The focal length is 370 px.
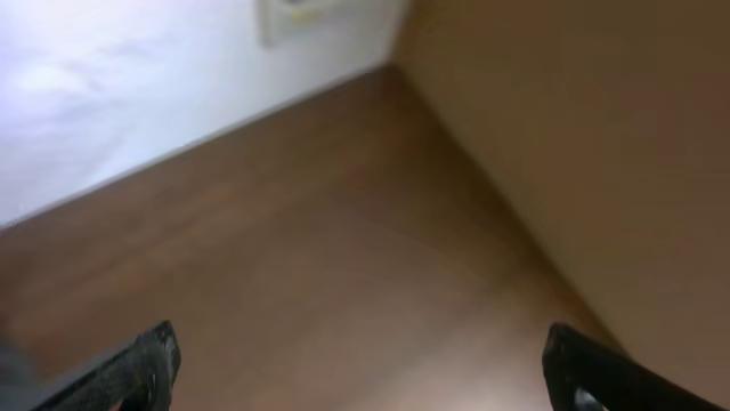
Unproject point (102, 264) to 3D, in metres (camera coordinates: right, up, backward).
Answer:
(-0.325, -0.075, -0.459)

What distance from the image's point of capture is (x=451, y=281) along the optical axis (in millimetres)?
520

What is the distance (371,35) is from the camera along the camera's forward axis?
55.6 centimetres

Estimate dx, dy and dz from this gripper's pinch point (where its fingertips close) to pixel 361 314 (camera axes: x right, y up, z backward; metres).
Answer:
(-0.001, -0.109, -0.388)

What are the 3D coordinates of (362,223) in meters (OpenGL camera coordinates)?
(0.001, -0.027, -0.534)

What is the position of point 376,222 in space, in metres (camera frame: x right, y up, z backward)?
(0.022, -0.026, -0.538)

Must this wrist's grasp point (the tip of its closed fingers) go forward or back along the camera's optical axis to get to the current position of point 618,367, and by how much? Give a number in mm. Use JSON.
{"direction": "back", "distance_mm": 26}

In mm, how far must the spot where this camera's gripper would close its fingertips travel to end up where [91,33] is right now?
373

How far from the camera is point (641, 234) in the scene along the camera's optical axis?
42.5 cm

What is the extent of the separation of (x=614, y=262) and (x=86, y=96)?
63.6 centimetres

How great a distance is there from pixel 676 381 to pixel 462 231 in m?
0.33

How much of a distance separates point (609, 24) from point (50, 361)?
27.19 inches

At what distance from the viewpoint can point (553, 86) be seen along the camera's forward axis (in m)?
0.44

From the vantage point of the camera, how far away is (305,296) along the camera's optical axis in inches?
18.95

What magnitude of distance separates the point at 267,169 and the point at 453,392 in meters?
0.39

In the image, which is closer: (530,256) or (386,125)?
(530,256)

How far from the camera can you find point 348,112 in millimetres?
607

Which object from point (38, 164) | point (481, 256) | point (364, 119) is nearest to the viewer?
point (38, 164)

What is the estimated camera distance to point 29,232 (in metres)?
0.46

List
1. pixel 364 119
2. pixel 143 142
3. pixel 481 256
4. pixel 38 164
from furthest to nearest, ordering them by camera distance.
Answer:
pixel 364 119 → pixel 481 256 → pixel 143 142 → pixel 38 164

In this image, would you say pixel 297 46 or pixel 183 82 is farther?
pixel 297 46

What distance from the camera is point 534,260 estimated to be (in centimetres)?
55.3

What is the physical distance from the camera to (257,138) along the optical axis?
0.56m

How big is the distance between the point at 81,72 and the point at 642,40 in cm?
52.6

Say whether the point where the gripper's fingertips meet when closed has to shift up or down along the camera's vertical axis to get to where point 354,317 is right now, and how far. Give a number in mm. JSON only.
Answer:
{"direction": "down", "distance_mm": 113}

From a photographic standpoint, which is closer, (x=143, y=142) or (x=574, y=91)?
(x=574, y=91)

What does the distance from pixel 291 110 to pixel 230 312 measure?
1.040 feet
